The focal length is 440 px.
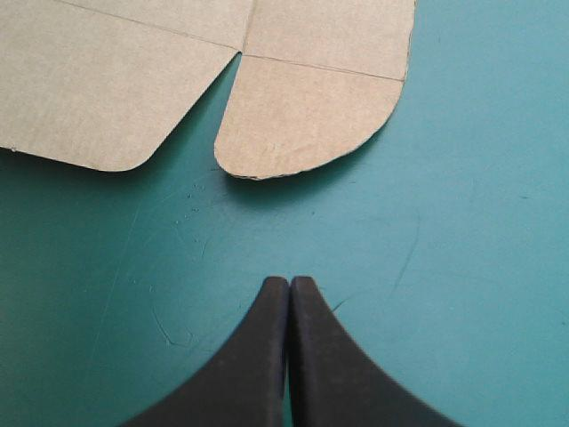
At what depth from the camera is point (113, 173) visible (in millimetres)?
250

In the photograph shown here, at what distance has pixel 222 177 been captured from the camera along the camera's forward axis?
9.83 inches

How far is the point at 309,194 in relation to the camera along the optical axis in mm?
245

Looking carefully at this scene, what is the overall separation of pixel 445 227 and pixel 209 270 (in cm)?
12.9

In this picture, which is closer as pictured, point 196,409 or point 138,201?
point 196,409

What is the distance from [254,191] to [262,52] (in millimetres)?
93

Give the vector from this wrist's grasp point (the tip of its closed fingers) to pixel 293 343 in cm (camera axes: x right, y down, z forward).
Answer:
(0.1, 0.2, -2.4)

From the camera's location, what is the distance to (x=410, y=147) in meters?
0.25

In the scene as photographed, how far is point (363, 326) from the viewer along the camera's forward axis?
0.724 feet

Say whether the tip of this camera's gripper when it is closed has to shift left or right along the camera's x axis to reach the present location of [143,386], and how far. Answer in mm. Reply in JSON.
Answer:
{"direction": "left", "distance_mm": 68}

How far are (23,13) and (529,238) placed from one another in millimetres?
330

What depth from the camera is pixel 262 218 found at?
24.0cm

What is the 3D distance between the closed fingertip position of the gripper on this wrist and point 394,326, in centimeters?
11.8

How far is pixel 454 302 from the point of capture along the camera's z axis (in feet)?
0.74

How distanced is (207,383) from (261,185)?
0.18m

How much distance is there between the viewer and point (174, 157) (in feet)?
0.83

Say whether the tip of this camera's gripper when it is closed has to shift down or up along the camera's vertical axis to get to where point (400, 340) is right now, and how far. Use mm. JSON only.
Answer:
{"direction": "down", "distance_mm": 41}

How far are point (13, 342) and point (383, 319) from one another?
18.4cm

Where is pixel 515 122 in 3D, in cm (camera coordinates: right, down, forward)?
(13.6, -4.1, 25.9)

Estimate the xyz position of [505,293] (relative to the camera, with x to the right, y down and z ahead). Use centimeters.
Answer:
(11.3, 5.1, 22.6)

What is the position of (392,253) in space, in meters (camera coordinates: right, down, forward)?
(0.058, 0.032, 0.233)

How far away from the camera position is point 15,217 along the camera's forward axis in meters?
0.24

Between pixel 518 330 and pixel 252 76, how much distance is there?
7.89 inches

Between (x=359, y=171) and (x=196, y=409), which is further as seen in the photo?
(x=359, y=171)
